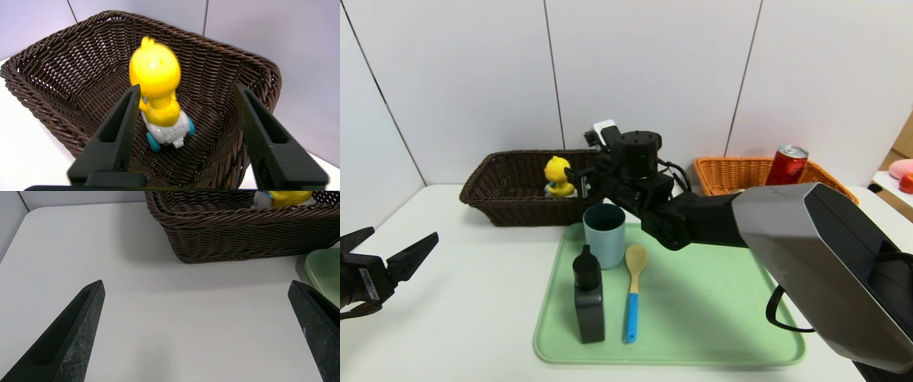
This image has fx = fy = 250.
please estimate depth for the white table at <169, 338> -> 10.7 inches
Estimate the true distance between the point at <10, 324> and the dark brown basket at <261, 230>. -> 12.3 inches
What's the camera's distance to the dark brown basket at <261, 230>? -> 11.2 inches
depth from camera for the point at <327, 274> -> 12.5 inches
